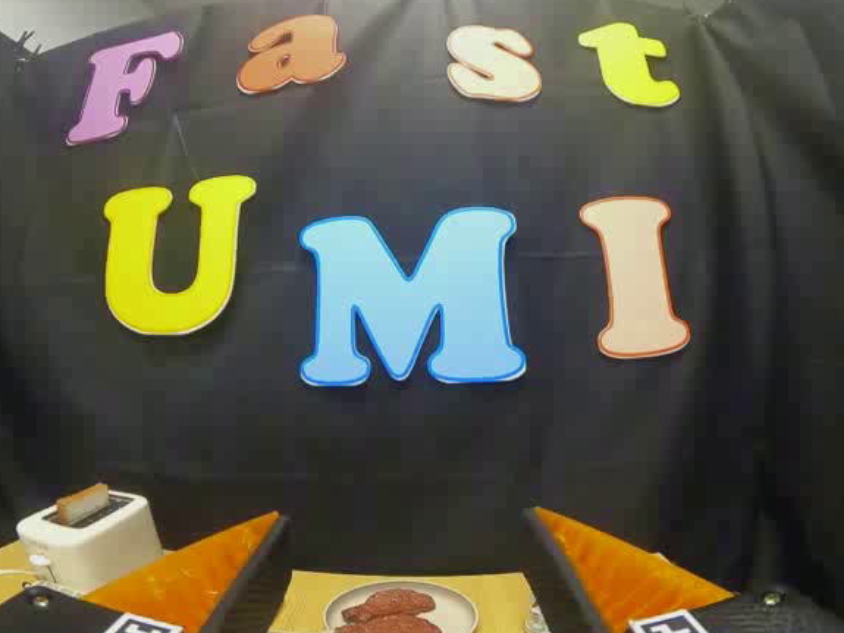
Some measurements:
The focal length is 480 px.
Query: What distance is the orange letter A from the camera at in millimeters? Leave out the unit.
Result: 780
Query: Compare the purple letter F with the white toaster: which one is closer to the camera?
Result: white toaster
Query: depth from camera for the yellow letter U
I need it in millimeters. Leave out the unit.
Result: 741
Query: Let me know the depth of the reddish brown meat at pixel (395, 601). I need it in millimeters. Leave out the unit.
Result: 552
